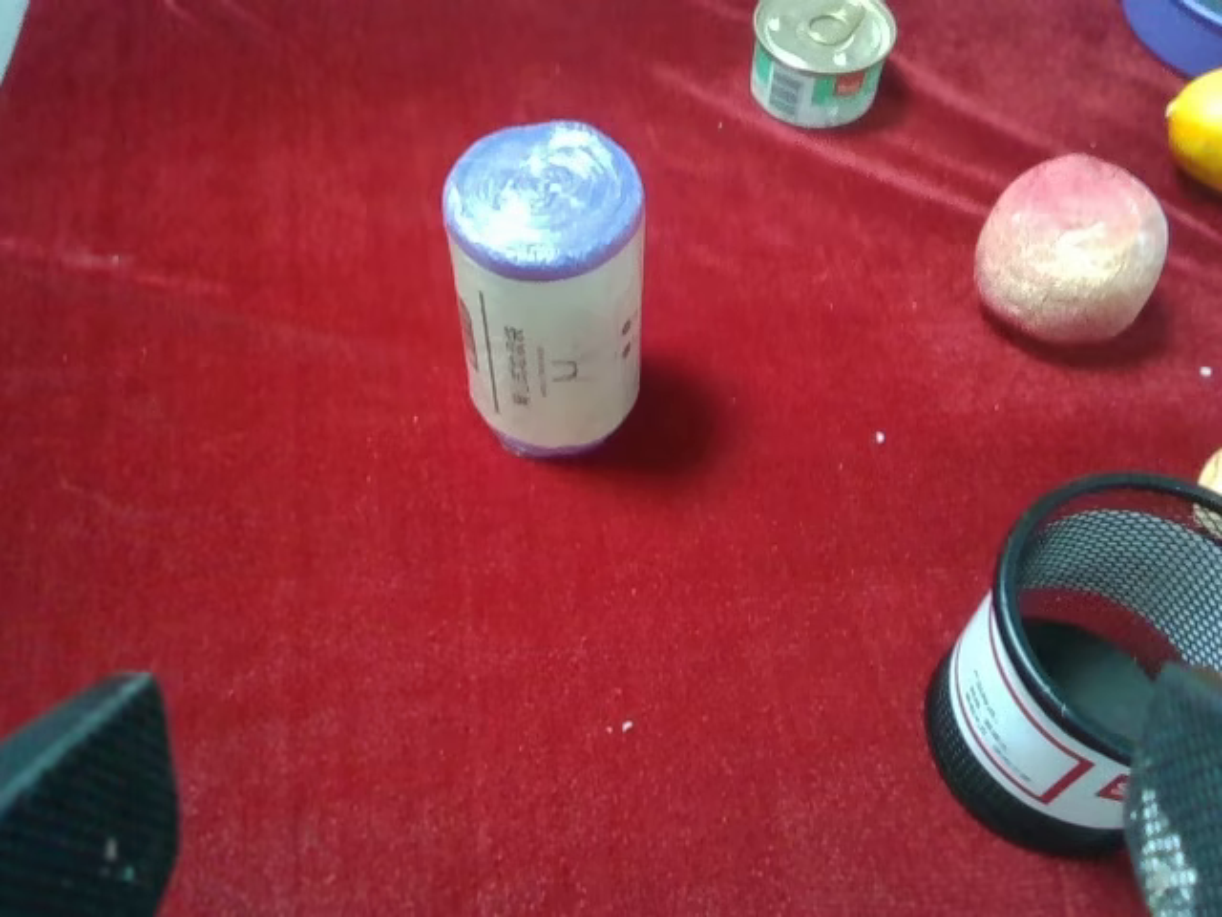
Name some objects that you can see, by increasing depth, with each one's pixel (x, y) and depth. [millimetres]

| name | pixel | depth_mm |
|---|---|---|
| black mesh pen holder | [1035, 717] | 321 |
| pink peach | [1074, 249] | 444 |
| small tin can | [816, 63] | 528 |

